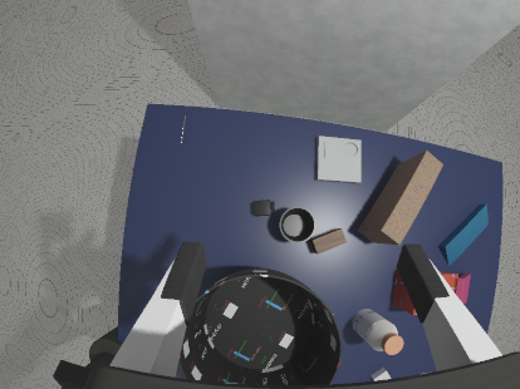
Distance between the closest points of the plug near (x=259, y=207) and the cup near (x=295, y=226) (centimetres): 1.7
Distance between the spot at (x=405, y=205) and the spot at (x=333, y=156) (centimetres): 15.2
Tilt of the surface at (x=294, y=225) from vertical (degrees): 90
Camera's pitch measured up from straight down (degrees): 7
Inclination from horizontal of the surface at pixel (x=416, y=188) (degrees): 1
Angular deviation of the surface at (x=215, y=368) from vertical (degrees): 6
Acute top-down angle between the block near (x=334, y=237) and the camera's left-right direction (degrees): 20
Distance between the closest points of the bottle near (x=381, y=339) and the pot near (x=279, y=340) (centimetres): 6.3
